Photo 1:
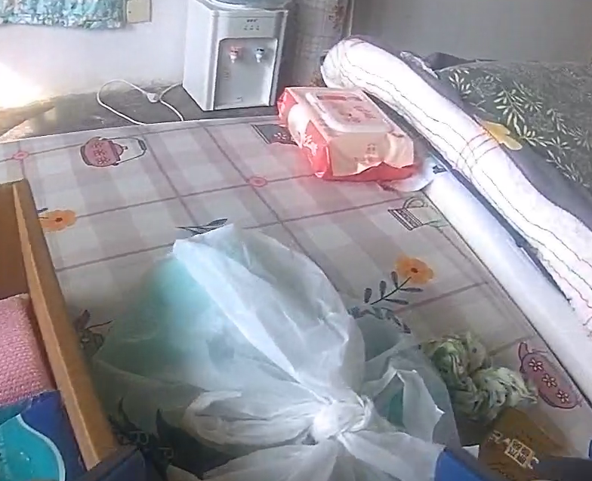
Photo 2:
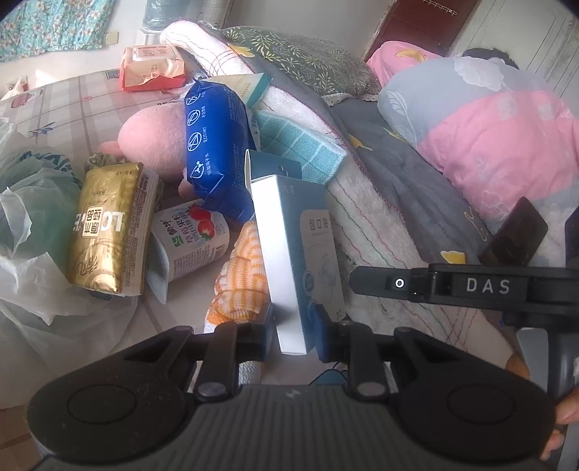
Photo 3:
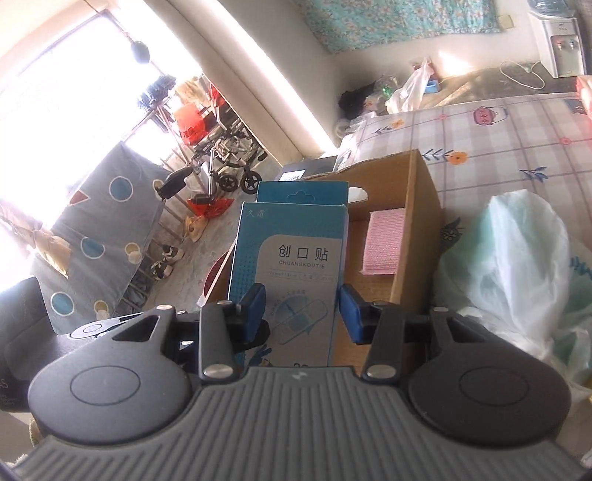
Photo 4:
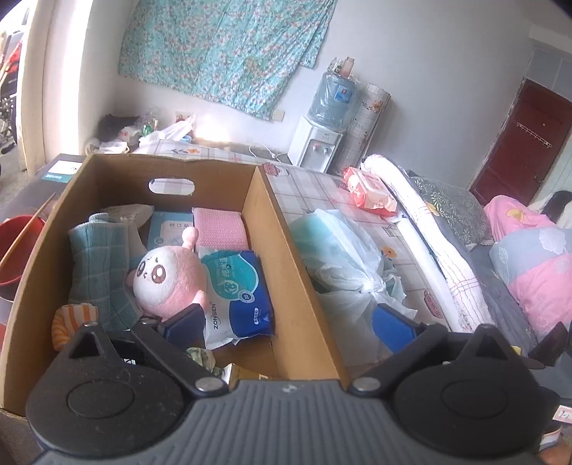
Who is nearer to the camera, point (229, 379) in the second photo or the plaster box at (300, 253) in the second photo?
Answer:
Point (229, 379) in the second photo
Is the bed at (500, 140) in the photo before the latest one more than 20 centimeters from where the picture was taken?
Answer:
Yes
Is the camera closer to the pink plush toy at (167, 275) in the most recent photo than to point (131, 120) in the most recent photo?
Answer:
Yes
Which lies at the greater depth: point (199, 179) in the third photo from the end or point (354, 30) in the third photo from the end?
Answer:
Point (354, 30) in the third photo from the end
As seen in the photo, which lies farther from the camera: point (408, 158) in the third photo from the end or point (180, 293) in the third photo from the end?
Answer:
Point (408, 158) in the third photo from the end
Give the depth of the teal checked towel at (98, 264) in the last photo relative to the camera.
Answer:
Approximately 21.4 centimeters
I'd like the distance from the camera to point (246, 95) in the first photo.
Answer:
Approximately 189.2 centimeters
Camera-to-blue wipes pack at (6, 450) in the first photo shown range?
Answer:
Approximately 25.8 centimeters
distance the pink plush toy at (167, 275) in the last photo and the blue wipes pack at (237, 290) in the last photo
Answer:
Approximately 9.2 centimeters
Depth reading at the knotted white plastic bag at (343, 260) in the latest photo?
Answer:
Approximately 35.0 centimeters
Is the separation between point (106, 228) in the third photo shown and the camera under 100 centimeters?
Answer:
No
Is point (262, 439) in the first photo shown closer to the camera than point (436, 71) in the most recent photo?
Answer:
Yes
